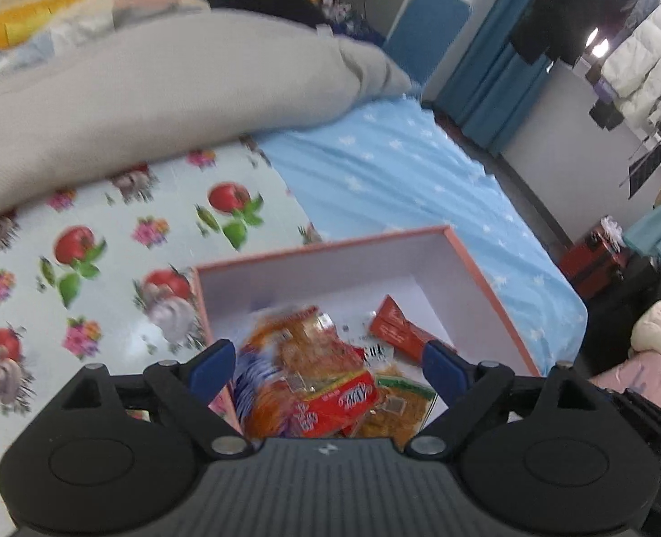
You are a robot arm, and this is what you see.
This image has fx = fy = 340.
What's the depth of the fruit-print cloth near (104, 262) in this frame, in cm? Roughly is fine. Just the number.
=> 38
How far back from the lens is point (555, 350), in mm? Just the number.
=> 531
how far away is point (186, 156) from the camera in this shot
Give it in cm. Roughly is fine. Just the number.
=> 53
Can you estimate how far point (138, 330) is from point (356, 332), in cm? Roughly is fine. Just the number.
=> 28
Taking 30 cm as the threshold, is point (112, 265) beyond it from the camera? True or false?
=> True.
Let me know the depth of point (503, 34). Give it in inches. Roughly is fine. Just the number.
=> 63
